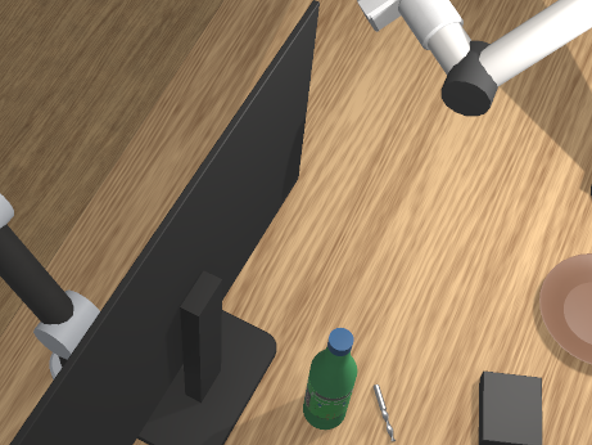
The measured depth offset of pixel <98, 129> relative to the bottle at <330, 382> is 1.24 m.
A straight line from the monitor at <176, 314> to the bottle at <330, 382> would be 0.22 m long.
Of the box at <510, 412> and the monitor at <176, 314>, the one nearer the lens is the monitor.
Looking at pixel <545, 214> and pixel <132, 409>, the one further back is pixel <545, 214>.
